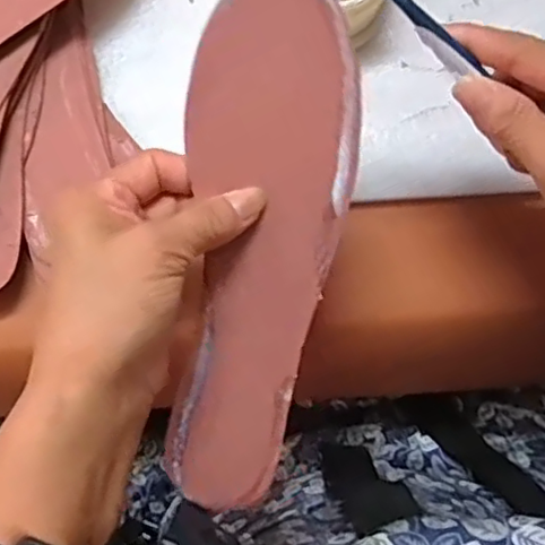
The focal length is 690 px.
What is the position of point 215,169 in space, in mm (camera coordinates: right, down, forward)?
(-26, -45, 292)

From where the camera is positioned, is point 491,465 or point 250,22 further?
point 491,465

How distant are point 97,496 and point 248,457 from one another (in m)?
0.077

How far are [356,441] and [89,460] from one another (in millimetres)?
273

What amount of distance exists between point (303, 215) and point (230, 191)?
33 mm

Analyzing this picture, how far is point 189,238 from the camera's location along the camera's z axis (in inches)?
10.53

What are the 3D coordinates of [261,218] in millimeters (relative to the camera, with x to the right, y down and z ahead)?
(-6, -24, 299)

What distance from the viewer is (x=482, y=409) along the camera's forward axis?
0.501 m

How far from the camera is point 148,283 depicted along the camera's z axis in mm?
251

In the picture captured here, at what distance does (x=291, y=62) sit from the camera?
28.3 cm

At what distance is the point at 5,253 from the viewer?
33.8 cm

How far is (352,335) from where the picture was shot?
1.357 feet

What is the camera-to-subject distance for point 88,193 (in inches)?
10.51

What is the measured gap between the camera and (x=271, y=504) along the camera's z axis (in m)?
0.418

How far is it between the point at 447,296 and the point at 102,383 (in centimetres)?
21.6

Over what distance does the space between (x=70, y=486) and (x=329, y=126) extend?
175 millimetres

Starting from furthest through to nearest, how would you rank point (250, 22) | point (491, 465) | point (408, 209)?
point (491, 465)
point (408, 209)
point (250, 22)

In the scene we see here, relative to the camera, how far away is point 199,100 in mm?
284

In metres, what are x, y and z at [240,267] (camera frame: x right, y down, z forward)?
(-0.015, -0.003, 0.303)

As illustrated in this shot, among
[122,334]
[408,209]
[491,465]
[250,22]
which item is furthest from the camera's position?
[491,465]

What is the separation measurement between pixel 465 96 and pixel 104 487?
22.3 cm

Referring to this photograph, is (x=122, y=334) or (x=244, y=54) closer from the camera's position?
(x=122, y=334)

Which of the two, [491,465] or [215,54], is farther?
[491,465]
